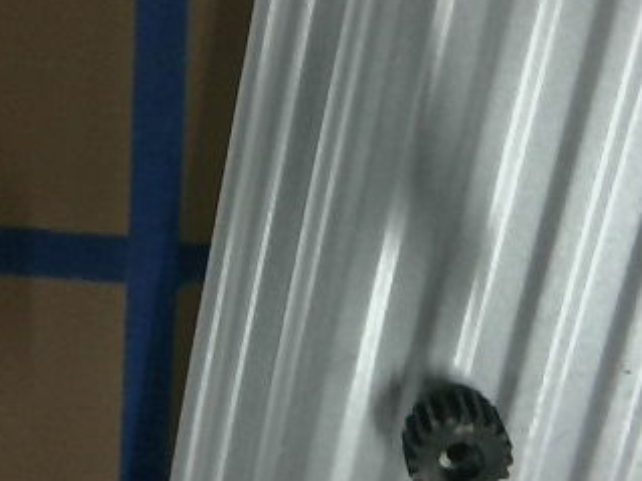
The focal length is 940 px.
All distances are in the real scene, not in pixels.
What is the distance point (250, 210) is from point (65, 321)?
46 mm

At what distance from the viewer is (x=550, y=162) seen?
181 millimetres

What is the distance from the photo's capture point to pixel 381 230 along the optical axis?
186 millimetres

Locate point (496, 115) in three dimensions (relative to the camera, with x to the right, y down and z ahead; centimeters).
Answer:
(3.4, -2.4, 17.9)

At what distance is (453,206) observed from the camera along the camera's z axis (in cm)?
18.4

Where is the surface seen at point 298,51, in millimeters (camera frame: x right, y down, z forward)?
(-4, -35, 174)

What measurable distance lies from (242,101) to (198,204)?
29mm

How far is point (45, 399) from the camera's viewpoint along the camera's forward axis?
0.655 ft

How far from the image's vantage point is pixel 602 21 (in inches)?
6.82

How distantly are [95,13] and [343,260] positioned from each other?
0.220 ft

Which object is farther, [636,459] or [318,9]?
[636,459]

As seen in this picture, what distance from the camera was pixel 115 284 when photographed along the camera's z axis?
0.630 feet

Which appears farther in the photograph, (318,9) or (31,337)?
(31,337)

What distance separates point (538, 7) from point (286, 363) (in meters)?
0.09

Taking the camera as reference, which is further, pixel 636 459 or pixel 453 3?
pixel 636 459

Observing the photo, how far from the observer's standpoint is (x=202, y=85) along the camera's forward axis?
18.0cm

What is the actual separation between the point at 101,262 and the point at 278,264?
0.04 m

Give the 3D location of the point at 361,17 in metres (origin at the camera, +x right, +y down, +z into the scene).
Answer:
(0.008, -0.042, 0.174)

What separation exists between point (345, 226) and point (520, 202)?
3.5cm

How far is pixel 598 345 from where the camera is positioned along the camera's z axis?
19.3 cm

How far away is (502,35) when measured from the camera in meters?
0.17
